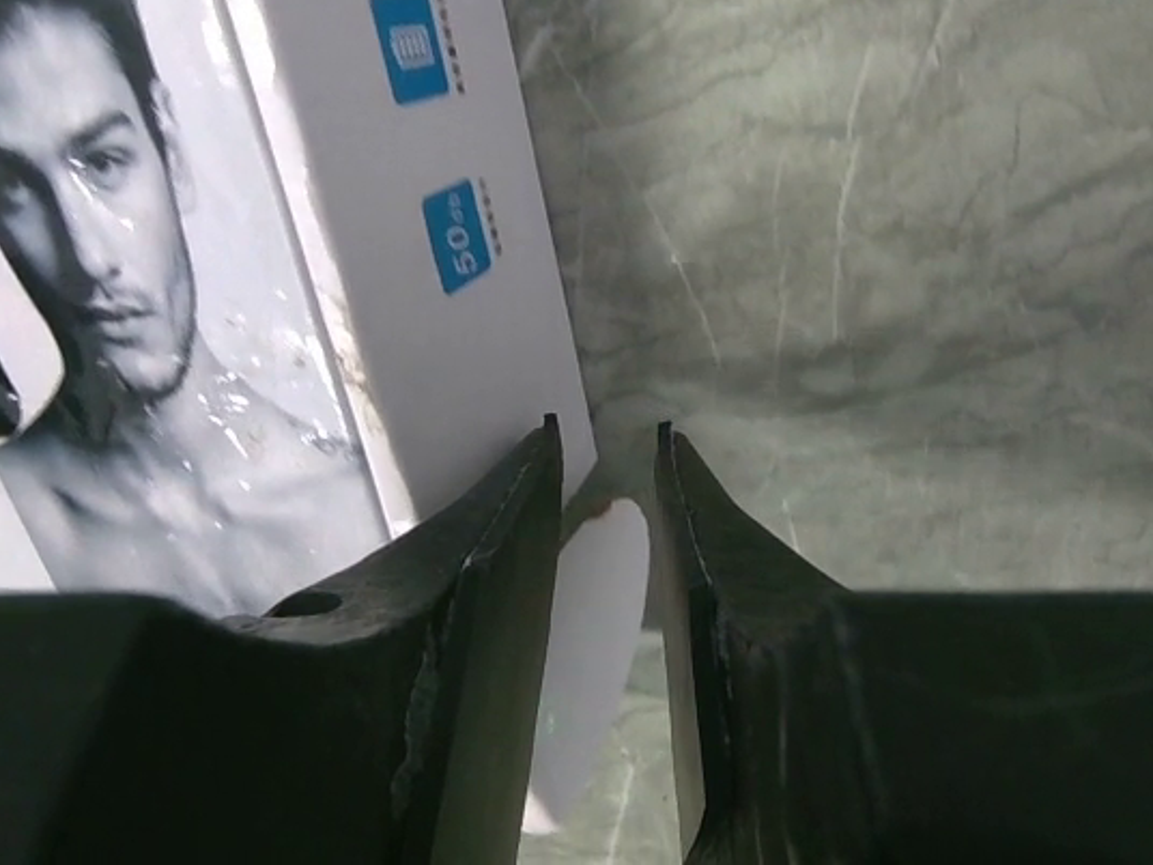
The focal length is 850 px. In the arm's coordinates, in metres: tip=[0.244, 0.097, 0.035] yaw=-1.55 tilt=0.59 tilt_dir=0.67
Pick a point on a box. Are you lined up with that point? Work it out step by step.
Box: at (244, 263)
Where the gripper would land: (659, 388)
Offset right in the picture ≈ -0.036 m
Offset up in the picture ≈ 0.042 m
Picture right, in the arm's axes = (cos(yaw), sin(yaw)) = (cos(-1.55), sin(-1.55)) = (0.021, -1.000)
Picture up, in the arm's axes = (-sin(yaw), cos(yaw)) = (1.000, 0.021)
Move = offset right × picture right + offset up × picture up = -0.036 × (0.021, -1.000) + 0.042 × (1.000, 0.021) = (0.041, 0.037) m
Goal = tip + move = (0.244, 0.097) + (0.041, 0.037) = (0.285, 0.134) m
Length of the move = √(0.041² + 0.037²) = 0.055 m
Lined up (within 0.02 m)? 0.055 ≥ 0.02, so no
